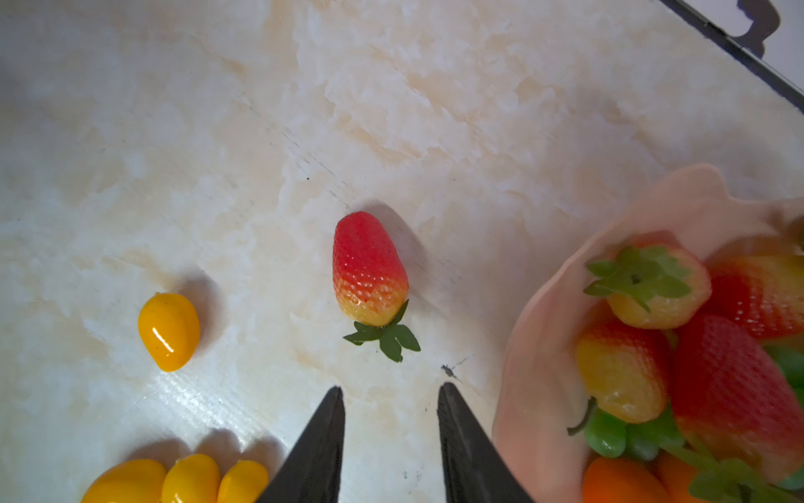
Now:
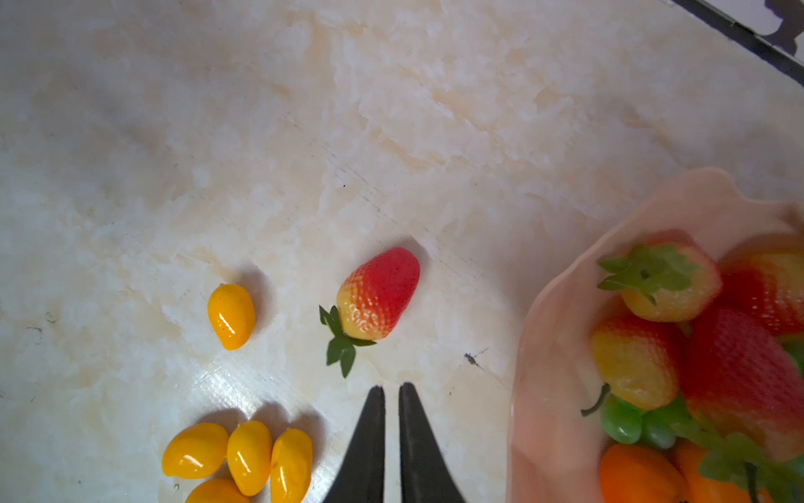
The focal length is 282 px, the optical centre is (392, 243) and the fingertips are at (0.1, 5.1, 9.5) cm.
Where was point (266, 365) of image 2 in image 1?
[214, 386]
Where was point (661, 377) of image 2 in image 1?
[649, 390]
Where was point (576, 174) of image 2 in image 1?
[557, 171]
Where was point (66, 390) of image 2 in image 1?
out of view
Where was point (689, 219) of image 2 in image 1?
[674, 220]
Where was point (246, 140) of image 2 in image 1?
[192, 122]
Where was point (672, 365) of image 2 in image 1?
[660, 376]
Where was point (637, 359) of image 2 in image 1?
[625, 371]
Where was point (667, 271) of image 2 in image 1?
[660, 276]
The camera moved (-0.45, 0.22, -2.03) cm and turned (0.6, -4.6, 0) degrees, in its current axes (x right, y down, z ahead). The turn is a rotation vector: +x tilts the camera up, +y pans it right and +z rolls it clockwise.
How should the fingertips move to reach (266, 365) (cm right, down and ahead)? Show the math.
Match in image 1: (214, 386)
Lens distortion: small
Without the rotation = (214, 386) rotated by (-0.6, 4.6, 0) degrees = (243, 383)
Parallax in x = 243 - 266 = -23 px
Pixels from centre = 243 - 392 = -149 px
Depth = (focal length · move right - pixels from centre · move ahead) / parallax = (282 · (-0.45) - (-149) · (-2.03)) / (-23) = (-126.9 - 302.47) / (-23) = -429.37 / (-23) = 18.7 cm
Right of the camera ≈ -8.4 cm
Down from the camera ≈ 7.5 cm
Offset = (right, down, depth) - fingertips = (-8.4, 7.5, 18.7) - (0.1, 5.1, 9.5) = (-8.5, 2.4, 9.2) cm
Would closing now pinch that exact spot? no
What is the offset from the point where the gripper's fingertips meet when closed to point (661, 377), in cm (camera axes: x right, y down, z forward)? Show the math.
Match in image 1: (649, 390)
Lens distortion: small
Without the rotation = (649, 390) rotated by (-0.6, 4.6, 0) degrees = (696, 406)
Parallax in x = 696 - 661 = 35 px
Pixels from centre = 696 - 392 = 304 px
Depth = (focal length · move right - pixels from centre · move ahead) / parallax = (282 · (-0.45) - 304 · (-2.03)) / 35 = (-126.9 - (-617.12)) / 35 = 490.22 / 35 = 14.0 cm
Right of the camera ≈ 13.4 cm
Down from the camera ≈ 6.2 cm
Offset = (right, down, depth) - fingertips = (13.4, 6.2, 14.0) - (0.1, 5.1, 9.5) = (13.3, 1.1, 4.5) cm
Would closing now pinch that exact spot? no
